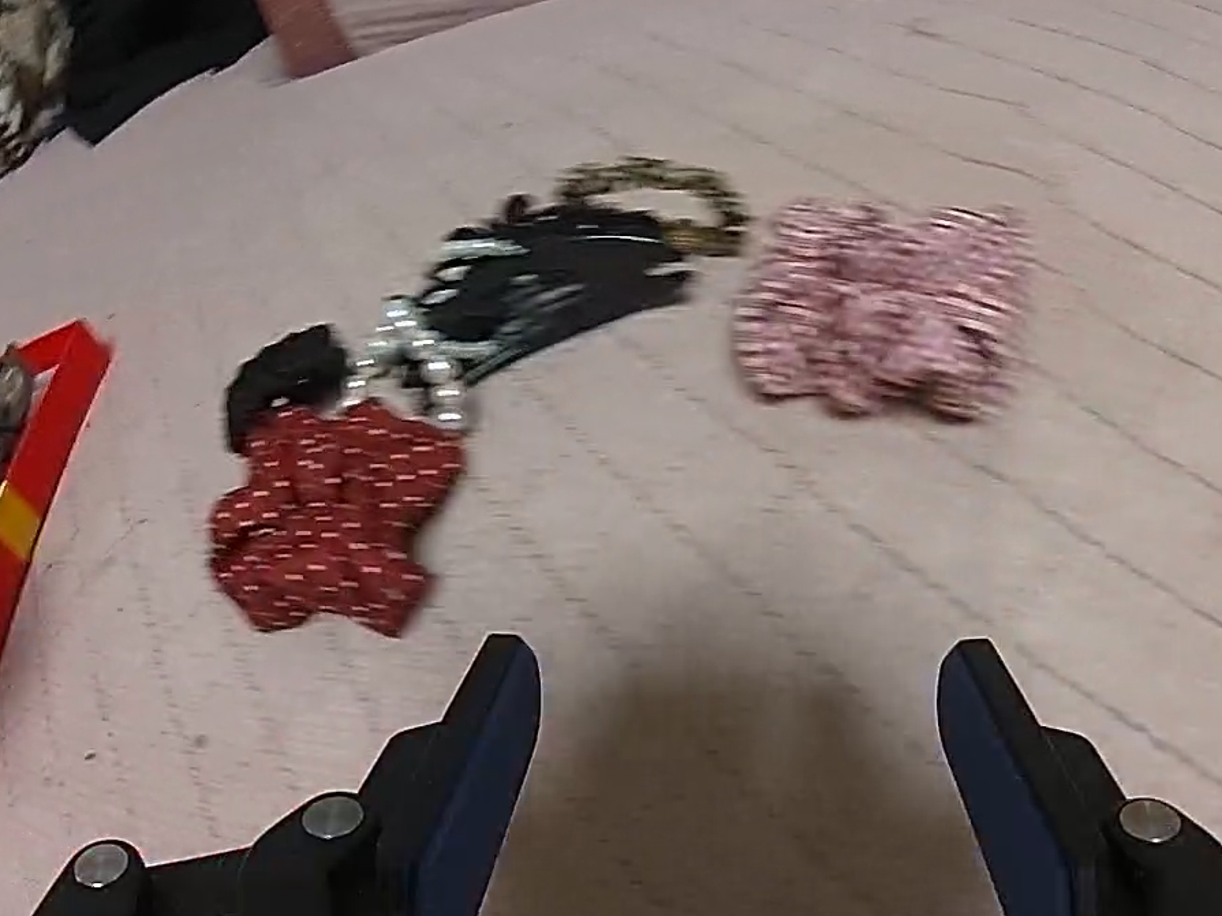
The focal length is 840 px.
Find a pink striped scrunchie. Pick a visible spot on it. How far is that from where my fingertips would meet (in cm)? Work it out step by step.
Where the fingertips would meet: pixel (743, 664), depth ≈ 12.9 cm
Pink striped scrunchie: pixel (882, 309), depth ≈ 21.5 cm
Ahead = object depth - fingertip depth = 21.5 - 12.9 = 8.6 cm
Right of the fingertips ≈ 3.7 cm
Down from the fingertips ≈ -6.9 cm
Straight-line distance = sqrt(ahead^2 + right^2 + down^2) = sqrt(8.6^2 + 3.7^2 + (-6.9)^2) = 11.6 cm
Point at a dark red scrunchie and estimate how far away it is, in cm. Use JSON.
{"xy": [328, 518], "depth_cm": 23.0}
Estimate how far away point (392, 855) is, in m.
0.068
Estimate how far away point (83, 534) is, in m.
0.288
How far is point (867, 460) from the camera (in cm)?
22.7
